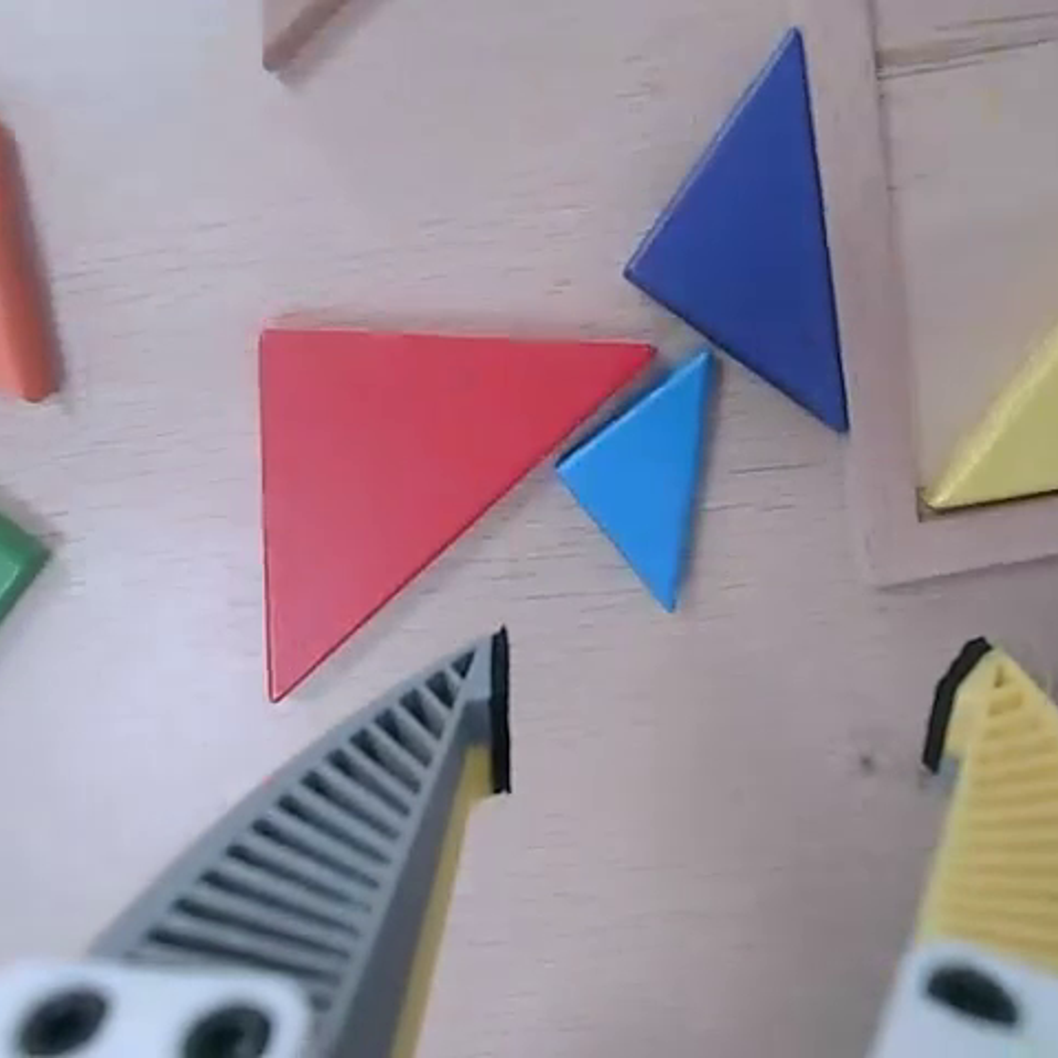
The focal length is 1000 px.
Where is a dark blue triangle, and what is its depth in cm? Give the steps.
Pixel: (735, 254)
Edges: (635, 253), (823, 230)
Span in pixels = √((823 − 635)² + (253 − 230)²) = 189 px
Physical span ≈ 3.2 cm
Depth = focal length × physical span ÷ span in pixels = 1000 × 3.2 ÷ 189 = 16.9 cm
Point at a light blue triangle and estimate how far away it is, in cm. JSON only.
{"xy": [631, 474], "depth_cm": 18.0}
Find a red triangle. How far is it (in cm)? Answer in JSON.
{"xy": [395, 435], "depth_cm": 17.8}
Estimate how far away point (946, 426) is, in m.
0.180
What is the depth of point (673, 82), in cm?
16.9
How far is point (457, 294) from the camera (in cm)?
17.8
